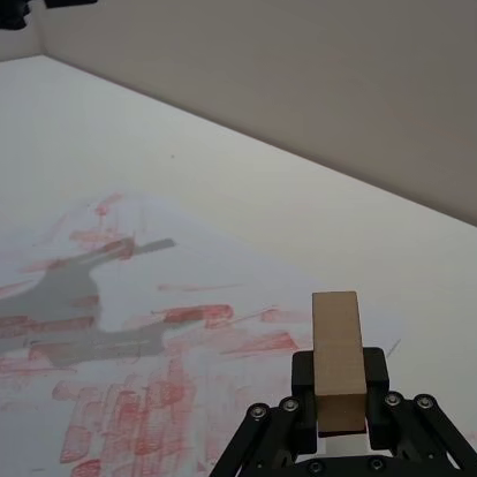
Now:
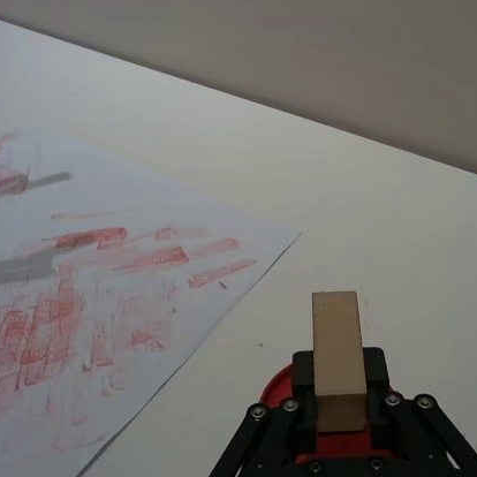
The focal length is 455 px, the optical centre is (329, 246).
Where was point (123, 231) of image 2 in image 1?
[229, 309]
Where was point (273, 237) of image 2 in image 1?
[381, 329]
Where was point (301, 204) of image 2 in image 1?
[406, 293]
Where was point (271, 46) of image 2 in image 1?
[371, 125]
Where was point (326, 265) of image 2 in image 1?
[439, 366]
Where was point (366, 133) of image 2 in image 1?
[463, 216]
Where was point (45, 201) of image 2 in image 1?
[151, 269]
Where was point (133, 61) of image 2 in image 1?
[226, 125]
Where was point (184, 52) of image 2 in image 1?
[280, 122]
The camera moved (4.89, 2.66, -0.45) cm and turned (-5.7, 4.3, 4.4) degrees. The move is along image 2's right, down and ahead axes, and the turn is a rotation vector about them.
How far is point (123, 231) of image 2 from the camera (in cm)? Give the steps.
Same point in image 1: (229, 309)
Lens distortion: small
With the camera's turn undone = (229, 309) rotated by (5.7, -4.3, -4.4) degrees = (197, 273)
Disparity in x = 197 - 123 = 74 px
Pixels from centre = 197 - 329 = -132 px
Depth = (focal length · move right - pixels from centre · move ahead) / disparity = (455 · 4.89 - (-132) · (-0.45)) / 74 = (2224.95 - 59.4) / 74 = 2165.55 / 74 = 29.3 cm
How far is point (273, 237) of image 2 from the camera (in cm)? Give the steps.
Same point in image 1: (381, 329)
Lens distortion: small
With the camera's turn undone = (381, 329) rotated by (5.7, -4.3, -4.4) degrees = (351, 280)
Disparity in x = 351 - 273 = 78 px
Pixels from centre = 351 - 329 = 22 px
Depth = (focal length · move right - pixels from centre · move ahead) / disparity = (455 · 4.89 - 22 · (-0.45)) / 78 = (2224.95 - (-9.9)) / 78 = 2234.85 / 78 = 28.7 cm
